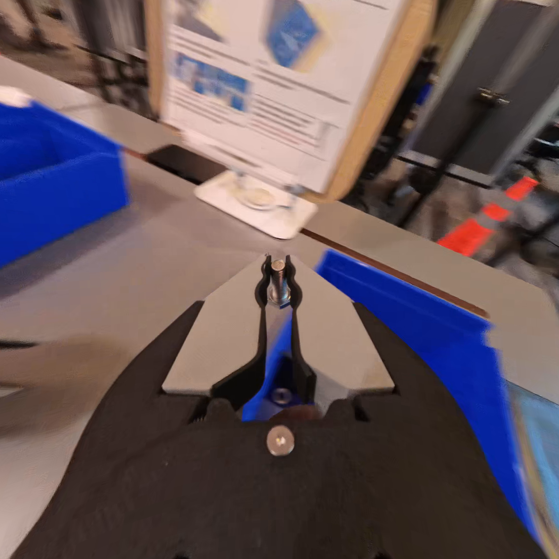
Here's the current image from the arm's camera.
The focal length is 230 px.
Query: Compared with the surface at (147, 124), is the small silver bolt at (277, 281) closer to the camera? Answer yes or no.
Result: yes
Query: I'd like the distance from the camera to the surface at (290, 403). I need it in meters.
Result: 0.270 meters
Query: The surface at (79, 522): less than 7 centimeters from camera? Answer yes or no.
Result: yes
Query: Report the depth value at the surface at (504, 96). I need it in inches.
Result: 19.1 inches
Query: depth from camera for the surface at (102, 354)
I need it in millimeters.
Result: 266 millimeters
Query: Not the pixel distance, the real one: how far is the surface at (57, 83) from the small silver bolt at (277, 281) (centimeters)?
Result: 101.6 centimeters
